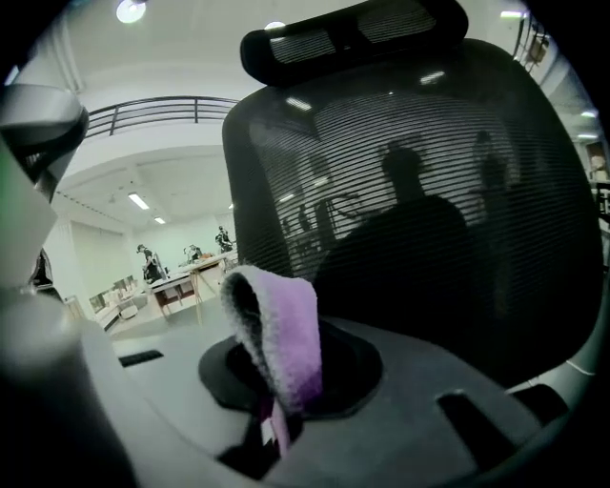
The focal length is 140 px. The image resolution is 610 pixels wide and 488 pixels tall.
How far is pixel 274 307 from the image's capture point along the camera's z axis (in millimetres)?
77

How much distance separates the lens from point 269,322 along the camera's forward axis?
0.075 metres

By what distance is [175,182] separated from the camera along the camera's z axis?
8.791 feet

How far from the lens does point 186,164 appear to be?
7.444ft

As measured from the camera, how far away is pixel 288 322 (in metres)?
0.077

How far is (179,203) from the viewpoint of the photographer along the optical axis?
378.6cm

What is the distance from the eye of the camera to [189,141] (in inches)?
61.15

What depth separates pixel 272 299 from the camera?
0.252ft
